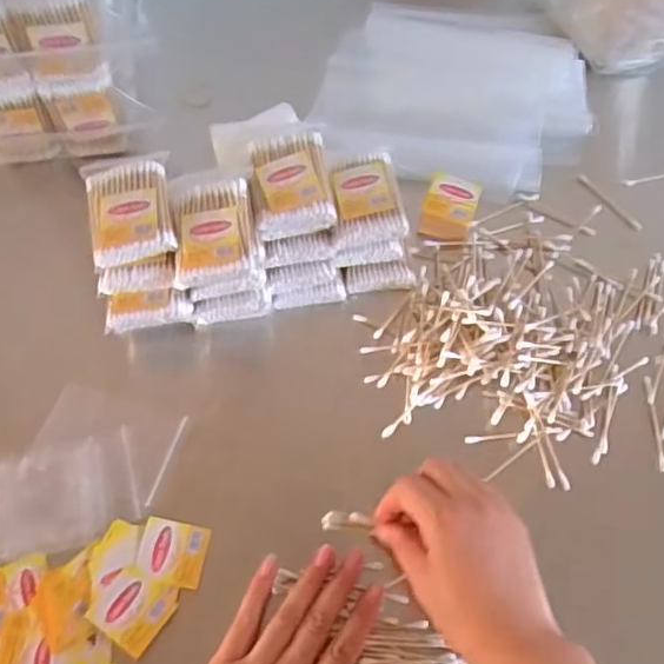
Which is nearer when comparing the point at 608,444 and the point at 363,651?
the point at 363,651

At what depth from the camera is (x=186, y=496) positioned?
0.477 m

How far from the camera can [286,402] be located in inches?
20.18

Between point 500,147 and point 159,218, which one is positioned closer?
point 159,218

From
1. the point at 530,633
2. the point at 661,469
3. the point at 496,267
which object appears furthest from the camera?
the point at 496,267

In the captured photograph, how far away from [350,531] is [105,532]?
0.533ft

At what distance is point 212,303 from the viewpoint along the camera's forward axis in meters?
0.506

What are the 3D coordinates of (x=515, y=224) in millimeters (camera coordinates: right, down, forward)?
(152, -90, 575)

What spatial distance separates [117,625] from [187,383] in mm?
171

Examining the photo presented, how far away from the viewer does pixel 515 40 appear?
655mm

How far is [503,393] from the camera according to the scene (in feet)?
1.662

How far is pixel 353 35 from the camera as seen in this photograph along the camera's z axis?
0.627 metres

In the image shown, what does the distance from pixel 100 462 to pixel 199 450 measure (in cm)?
6.8

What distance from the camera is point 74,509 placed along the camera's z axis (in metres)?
0.472

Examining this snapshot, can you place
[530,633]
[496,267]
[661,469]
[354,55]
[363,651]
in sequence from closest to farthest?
[530,633], [363,651], [661,469], [496,267], [354,55]

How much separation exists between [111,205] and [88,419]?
0.502ft

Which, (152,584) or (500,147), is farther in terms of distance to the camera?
(500,147)

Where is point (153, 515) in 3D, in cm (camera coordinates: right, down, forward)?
(-12.0, 12.3, 46.9)

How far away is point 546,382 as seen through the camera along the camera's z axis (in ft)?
1.694

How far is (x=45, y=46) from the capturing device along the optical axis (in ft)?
1.638

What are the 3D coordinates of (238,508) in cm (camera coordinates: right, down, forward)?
(-6.4, 12.1, 47.8)

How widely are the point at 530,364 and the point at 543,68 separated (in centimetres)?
29.3
